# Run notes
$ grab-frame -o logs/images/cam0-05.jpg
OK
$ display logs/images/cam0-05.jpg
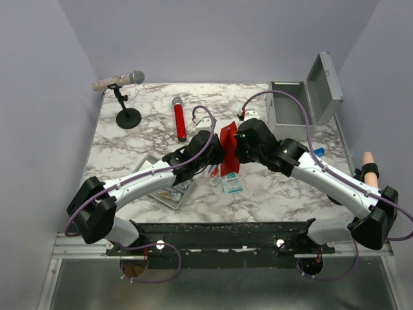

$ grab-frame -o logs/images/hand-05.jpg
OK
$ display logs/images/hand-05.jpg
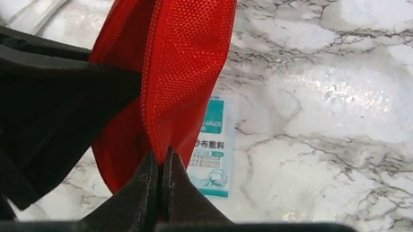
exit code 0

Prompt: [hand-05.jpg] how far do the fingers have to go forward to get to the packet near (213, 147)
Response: Around 0.110m.

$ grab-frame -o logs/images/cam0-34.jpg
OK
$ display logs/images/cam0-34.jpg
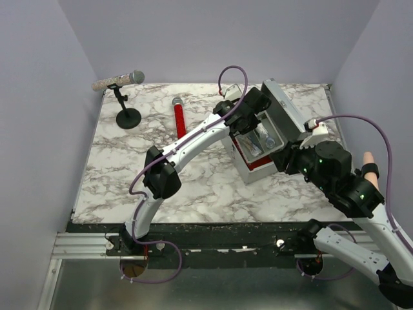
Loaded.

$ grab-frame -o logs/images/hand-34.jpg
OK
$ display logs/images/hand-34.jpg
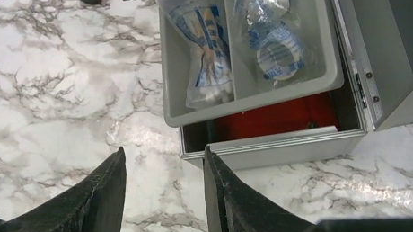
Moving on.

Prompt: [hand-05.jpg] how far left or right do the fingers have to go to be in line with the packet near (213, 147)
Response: 0.040m to the right.

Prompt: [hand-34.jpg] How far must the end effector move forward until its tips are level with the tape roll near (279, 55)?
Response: Around 0.106m.

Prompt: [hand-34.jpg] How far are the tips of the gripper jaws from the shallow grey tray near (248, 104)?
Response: Around 0.111m.

